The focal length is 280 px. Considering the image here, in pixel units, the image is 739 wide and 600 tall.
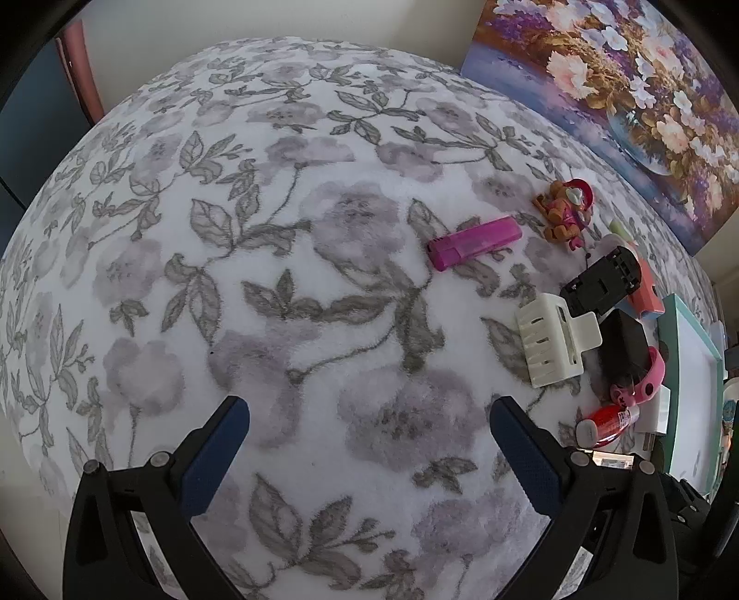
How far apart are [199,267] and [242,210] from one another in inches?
1.91

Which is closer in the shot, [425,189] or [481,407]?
[481,407]

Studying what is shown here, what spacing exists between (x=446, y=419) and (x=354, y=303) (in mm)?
81

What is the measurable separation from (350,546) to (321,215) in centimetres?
19.6

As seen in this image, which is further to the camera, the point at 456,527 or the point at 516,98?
the point at 516,98

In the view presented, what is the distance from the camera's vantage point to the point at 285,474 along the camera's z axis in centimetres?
12.2

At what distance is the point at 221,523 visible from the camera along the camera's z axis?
0.351ft

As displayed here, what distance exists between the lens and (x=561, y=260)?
0.190 m

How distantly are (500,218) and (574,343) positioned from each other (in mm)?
109

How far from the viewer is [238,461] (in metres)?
0.121

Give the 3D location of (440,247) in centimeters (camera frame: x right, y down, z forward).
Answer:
(4.3, -4.2, 16.3)

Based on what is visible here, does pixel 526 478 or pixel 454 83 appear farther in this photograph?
pixel 454 83

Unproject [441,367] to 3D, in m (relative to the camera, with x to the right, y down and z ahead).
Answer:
(0.040, 0.028, 0.150)

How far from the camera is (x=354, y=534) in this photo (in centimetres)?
11.5

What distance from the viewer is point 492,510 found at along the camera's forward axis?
125 mm

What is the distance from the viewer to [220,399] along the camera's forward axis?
12.9 centimetres

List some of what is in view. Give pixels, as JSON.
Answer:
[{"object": "flower painting", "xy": [624, 93]}]

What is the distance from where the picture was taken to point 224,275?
152 mm
